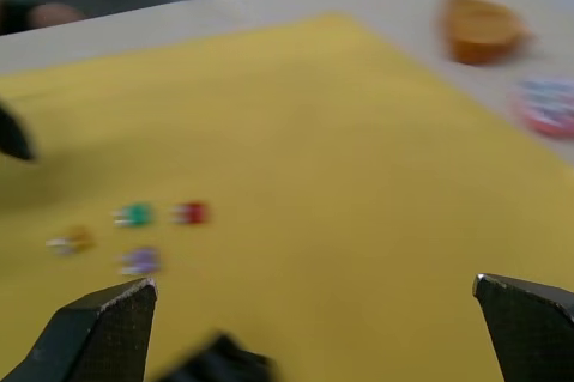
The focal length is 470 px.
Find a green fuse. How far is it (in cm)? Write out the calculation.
Position in the image: (136, 214)
Endpoints: (115, 218), (150, 212)
Span in pixels = √((150 − 115)² + (218 − 212)²) = 36 px
Physical span ≈ 2.2 cm
Distance from the camera = focal length × physical span ÷ span in pixels = 470 × 2.2 ÷ 36 = 28.7 cm
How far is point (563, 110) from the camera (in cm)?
43.0
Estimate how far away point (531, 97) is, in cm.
44.7
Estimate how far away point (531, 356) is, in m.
0.081
